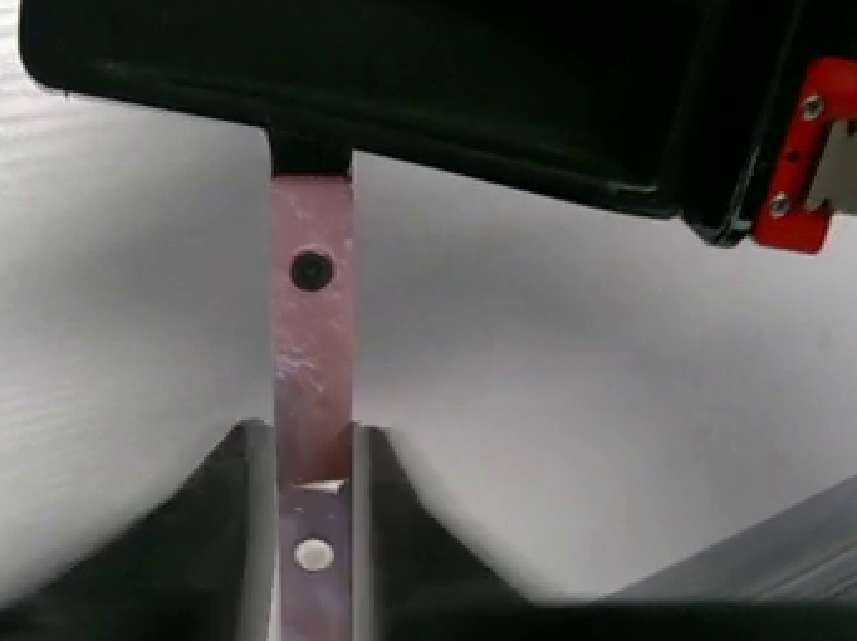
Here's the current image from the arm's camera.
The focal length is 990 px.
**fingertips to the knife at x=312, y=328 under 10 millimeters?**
nope

